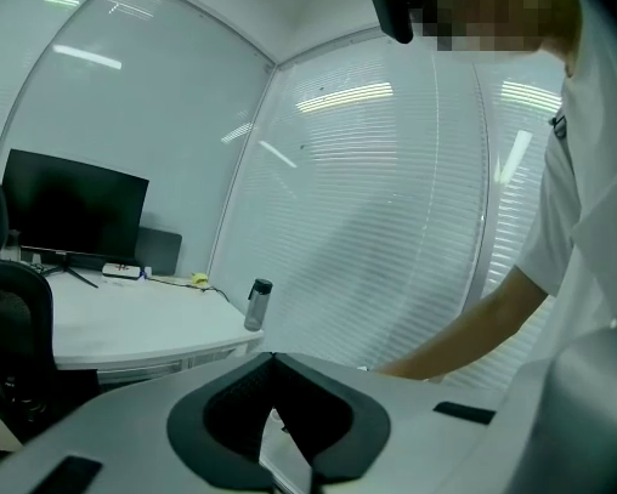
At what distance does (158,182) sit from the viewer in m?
0.720

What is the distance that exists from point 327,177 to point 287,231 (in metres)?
0.267

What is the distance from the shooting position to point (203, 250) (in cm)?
99.0

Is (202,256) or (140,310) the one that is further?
(202,256)

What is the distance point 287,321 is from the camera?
0.690m

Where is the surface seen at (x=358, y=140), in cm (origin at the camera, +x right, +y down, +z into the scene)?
(19.7, -40.0, 64.8)

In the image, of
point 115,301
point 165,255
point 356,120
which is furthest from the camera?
point 165,255

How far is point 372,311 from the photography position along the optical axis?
53.5 cm

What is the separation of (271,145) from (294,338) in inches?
37.89

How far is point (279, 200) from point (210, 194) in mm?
468

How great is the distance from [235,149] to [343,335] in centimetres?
115.3

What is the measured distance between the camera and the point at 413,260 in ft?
1.646

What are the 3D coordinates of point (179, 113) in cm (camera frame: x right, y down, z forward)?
(-63.5, -72.4, 70.2)

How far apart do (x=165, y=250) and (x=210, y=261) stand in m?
0.301

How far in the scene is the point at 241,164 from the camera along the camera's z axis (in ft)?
3.455

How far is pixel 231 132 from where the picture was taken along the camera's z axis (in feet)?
3.176

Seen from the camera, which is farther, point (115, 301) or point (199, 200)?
point (199, 200)

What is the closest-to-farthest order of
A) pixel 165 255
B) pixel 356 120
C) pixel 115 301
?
pixel 115 301
pixel 356 120
pixel 165 255

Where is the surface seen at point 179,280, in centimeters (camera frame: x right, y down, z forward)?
(-68.6, 17.5, 81.6)

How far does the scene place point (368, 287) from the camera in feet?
1.823

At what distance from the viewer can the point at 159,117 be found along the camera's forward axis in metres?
0.632

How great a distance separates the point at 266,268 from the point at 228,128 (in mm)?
888

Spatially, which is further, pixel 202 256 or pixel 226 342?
pixel 202 256
